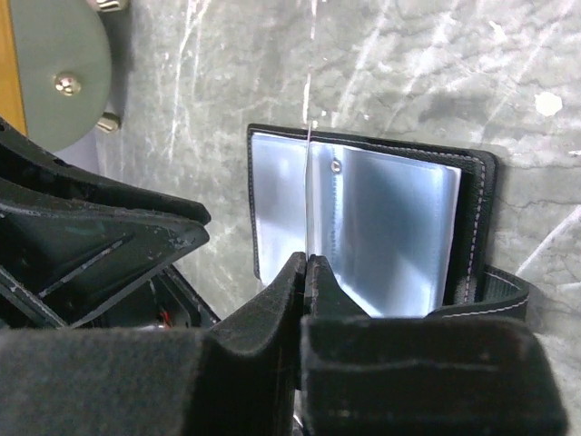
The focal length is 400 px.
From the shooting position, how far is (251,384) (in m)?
0.051

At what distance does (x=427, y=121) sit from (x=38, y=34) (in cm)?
36.6

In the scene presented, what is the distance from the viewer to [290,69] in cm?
21.1

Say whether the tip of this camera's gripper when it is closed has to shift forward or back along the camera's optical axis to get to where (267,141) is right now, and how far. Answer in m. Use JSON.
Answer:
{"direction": "forward", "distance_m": 0.075}

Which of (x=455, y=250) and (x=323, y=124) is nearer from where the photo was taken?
(x=455, y=250)

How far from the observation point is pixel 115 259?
207 millimetres

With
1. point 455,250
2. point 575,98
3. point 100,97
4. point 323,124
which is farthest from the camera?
point 100,97

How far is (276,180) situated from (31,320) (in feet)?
0.456

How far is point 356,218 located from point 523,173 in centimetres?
7.6

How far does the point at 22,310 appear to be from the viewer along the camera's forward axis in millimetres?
197

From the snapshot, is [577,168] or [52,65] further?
[52,65]

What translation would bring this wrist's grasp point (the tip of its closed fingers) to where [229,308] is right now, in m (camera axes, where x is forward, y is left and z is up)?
(0.190, 0.059, -0.058)

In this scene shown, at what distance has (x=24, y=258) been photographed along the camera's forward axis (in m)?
0.195

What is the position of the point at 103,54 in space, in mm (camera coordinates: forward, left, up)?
(403, 184, 161)

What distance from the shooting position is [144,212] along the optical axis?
0.208m

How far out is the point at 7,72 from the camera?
14.68 inches

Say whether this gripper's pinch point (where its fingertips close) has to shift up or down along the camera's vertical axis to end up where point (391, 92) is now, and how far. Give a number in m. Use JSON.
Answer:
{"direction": "up", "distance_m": 0.070}

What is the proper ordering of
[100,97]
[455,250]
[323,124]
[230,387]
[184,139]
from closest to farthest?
[230,387]
[455,250]
[323,124]
[184,139]
[100,97]

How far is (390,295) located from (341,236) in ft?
0.127

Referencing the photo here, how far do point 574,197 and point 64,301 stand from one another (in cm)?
22.6

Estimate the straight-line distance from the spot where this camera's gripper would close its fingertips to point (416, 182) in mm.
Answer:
51

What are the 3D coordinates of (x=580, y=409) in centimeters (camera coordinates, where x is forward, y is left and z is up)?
(12.1, -9.6, -6.3)

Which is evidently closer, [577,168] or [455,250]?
[577,168]

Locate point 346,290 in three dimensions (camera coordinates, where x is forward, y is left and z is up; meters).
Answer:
(0.198, -0.029, -0.036)

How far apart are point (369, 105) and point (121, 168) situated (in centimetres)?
44.4

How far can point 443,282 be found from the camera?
0.144m

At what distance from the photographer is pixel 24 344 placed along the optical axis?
0.036 metres
